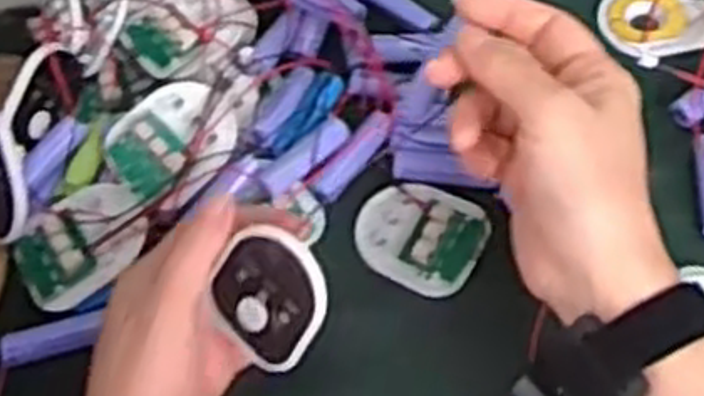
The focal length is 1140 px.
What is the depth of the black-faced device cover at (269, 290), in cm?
44.1
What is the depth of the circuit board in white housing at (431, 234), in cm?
52.1
